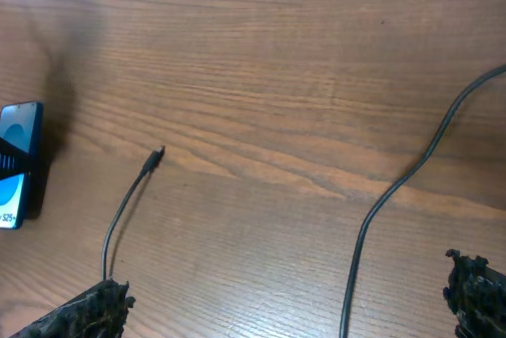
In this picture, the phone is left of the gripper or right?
left
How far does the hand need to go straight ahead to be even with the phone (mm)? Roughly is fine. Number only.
249
